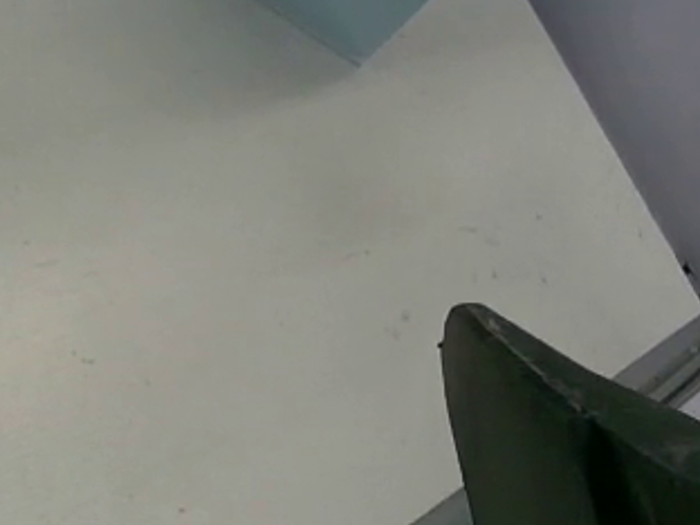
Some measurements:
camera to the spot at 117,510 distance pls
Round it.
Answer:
about 0.41 m
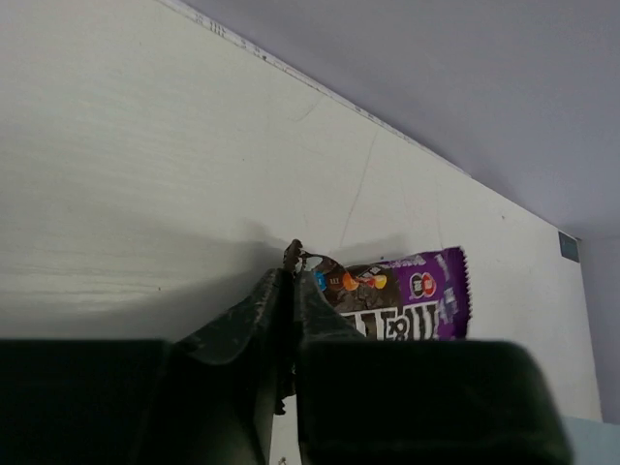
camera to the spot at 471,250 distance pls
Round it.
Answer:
about 0.30 m
